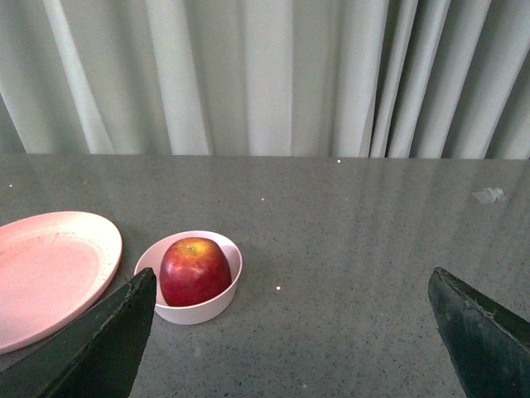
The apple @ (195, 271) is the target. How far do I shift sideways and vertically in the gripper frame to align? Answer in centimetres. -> Go 8.1 cm left and 16.1 cm down.
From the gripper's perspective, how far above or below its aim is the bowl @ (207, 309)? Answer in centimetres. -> Go 20.5 cm down.
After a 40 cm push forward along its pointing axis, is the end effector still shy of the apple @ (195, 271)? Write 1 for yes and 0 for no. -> 0
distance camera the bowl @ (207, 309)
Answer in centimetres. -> Roughly 35.2 cm from the viewpoint.
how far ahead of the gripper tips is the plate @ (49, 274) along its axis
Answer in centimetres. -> About 24.6 cm, forward only.
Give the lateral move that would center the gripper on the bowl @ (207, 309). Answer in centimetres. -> 7.0 cm left, more or less.
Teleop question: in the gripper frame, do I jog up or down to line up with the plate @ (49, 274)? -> Shift down.
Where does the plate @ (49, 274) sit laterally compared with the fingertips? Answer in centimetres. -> Best guess: 29.1 cm left.
